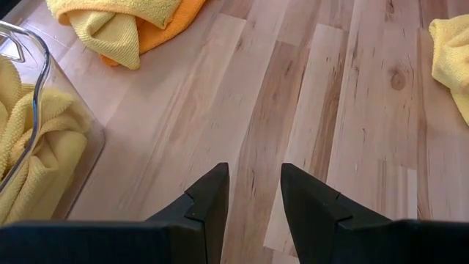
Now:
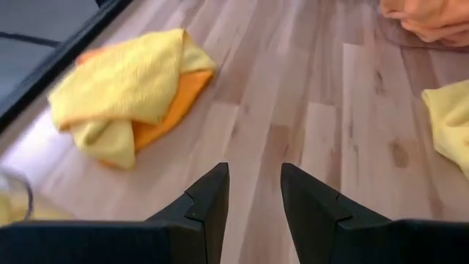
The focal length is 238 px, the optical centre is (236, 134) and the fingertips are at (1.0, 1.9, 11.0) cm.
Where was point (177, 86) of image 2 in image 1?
out of view
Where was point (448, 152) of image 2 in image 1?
[446, 75]
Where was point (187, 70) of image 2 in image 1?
out of view
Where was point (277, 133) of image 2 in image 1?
[282, 49]
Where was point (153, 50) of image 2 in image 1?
out of view
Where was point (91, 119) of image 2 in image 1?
[93, 9]
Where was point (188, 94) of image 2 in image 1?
[195, 1]
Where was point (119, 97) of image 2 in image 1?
out of view
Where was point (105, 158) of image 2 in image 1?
[108, 54]
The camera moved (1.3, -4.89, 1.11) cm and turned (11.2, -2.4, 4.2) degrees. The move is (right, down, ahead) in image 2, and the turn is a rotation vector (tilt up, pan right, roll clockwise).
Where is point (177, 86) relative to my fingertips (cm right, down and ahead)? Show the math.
Match in image 1: out of view, so can't triangulate
Depth by eye: about 30.4 cm
Right of the camera = (x - centre x) * depth / focal length = (177 - 236) * 30.4 / 238 = -7.5 cm
Down from the camera = (y - centre y) * depth / focal length = (86 - 134) * 30.4 / 238 = -6.1 cm
From the fingertips = (right, down, depth) - fingertips = (-7.5, -6.1, 30.4) - (1.0, 1.9, 11.0) = (-8.5, -8.0, 19.4) cm
Would the fingertips close on that exact spot? no
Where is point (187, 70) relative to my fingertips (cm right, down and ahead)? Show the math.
Match in image 1: out of view, so can't triangulate
Depth by eye: about 31.6 cm
Right of the camera = (x - centre x) * depth / focal length = (187 - 236) * 31.6 / 238 = -6.5 cm
Down from the camera = (y - centre y) * depth / focal length = (70 - 134) * 31.6 / 238 = -8.5 cm
From the fingertips = (right, down, depth) - fingertips = (-6.5, -8.5, 31.6) - (1.0, 1.9, 11.0) = (-7.5, -10.4, 20.6) cm
Would the fingertips close on that exact spot? no
